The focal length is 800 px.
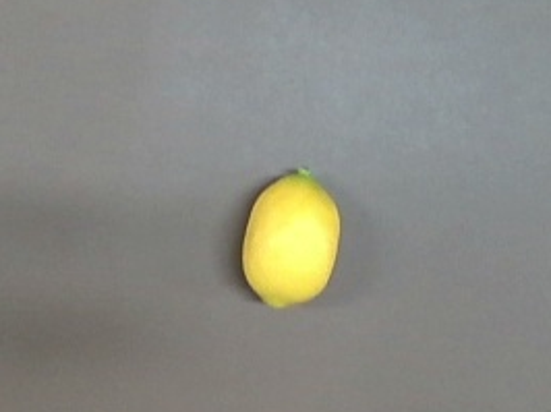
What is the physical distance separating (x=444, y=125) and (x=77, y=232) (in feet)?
0.88

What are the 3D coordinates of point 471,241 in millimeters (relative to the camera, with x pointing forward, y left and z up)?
(590, -136, -26)

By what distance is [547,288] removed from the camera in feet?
1.96

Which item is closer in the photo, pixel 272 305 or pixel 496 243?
pixel 272 305

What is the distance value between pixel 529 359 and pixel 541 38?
0.23 metres

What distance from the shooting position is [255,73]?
56.7 centimetres

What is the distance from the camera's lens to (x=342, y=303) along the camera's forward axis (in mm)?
588

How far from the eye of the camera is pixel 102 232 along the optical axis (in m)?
0.57

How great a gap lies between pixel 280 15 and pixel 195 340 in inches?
9.38

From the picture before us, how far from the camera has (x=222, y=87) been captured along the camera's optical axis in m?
0.57

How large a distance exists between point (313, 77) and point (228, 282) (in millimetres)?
156

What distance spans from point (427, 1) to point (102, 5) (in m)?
0.22

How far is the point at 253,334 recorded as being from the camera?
584 mm

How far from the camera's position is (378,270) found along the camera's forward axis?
587 mm

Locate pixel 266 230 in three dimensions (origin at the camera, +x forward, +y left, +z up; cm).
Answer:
(52.6, 0.7, -1.6)

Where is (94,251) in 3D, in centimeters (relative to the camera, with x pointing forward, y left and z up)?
(56.9, 13.1, -3.3)

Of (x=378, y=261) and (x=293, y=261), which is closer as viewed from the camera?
(x=293, y=261)

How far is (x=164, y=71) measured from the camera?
561 millimetres

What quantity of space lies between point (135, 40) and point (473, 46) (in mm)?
233

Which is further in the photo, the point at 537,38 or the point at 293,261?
the point at 537,38

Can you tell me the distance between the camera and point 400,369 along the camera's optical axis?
596mm
